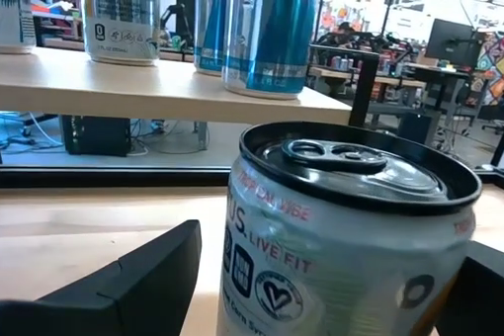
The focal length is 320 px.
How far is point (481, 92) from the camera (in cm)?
444.4
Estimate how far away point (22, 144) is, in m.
2.654
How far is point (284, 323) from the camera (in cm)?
7.0
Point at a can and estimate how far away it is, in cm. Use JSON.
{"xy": [344, 251], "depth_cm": 6.0}
